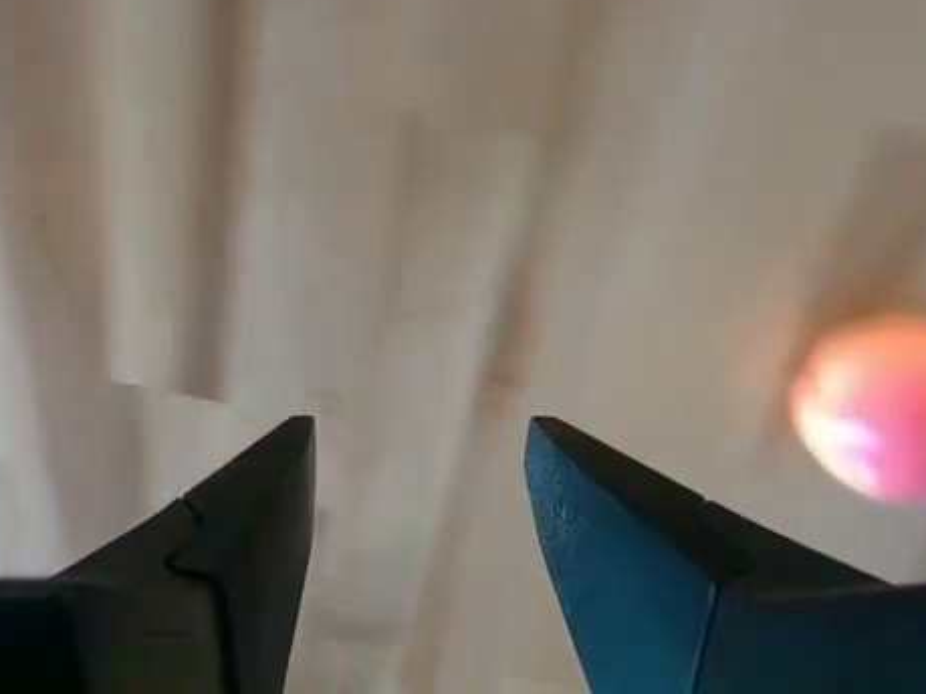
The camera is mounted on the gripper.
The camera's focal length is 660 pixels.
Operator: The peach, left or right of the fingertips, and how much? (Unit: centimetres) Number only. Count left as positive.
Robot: -13.6
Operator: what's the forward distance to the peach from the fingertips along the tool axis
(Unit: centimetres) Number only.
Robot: 7.2
